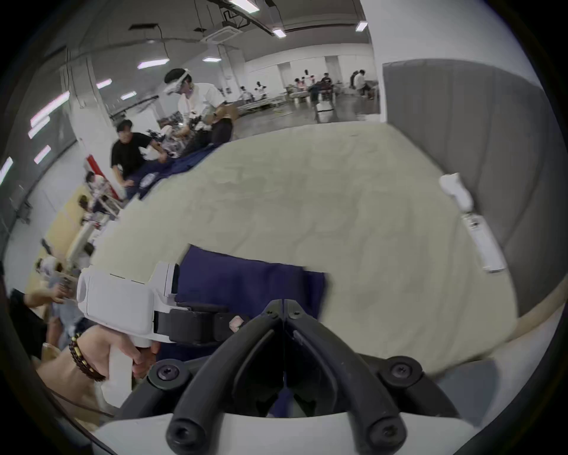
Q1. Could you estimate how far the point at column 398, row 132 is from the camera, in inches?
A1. Its depth is about 24.8 inches.

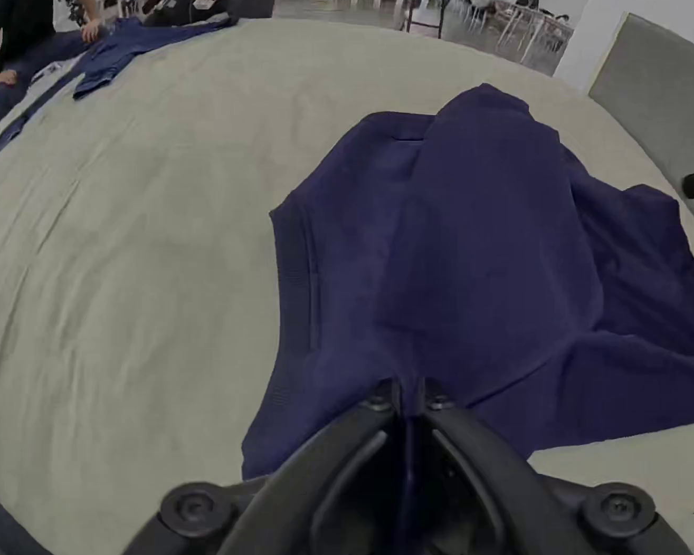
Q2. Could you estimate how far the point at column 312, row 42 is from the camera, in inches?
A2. Its depth is about 20.2 inches.

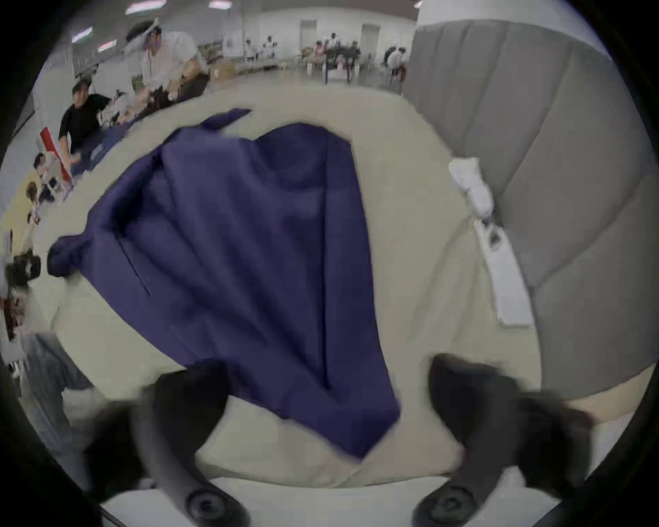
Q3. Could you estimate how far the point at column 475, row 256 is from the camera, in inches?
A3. Its depth is about 8.4 inches.

